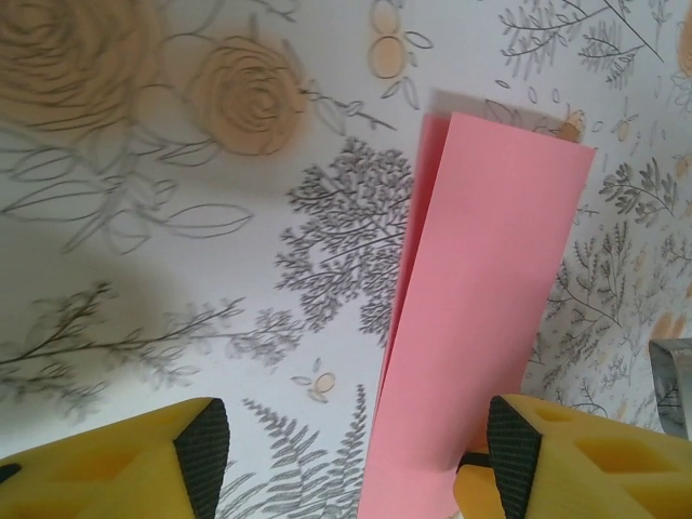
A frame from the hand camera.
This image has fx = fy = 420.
The gripper needs to line up with the pink paper sheet at (508, 183); what side-to-side move does that take?
Right 5.9 cm.

How far away along the pointing direction is the pink paper sheet at (508, 183) from the gripper fingertips?
8.9 cm.

